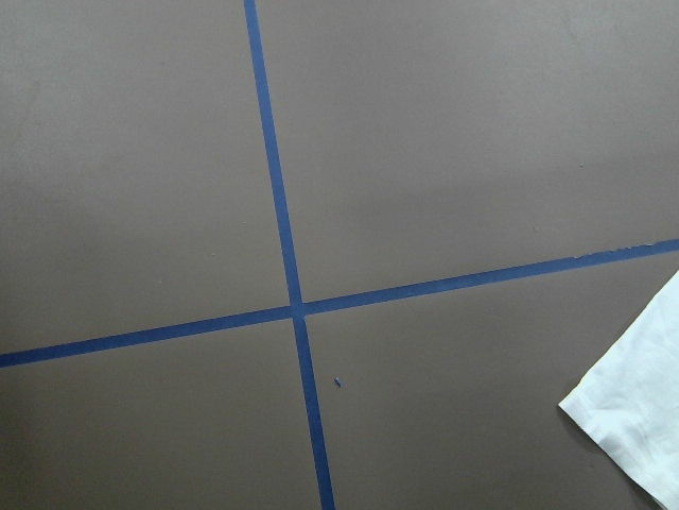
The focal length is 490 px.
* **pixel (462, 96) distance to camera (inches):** 16.9
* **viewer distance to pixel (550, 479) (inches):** 15.0
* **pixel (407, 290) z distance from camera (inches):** 15.8
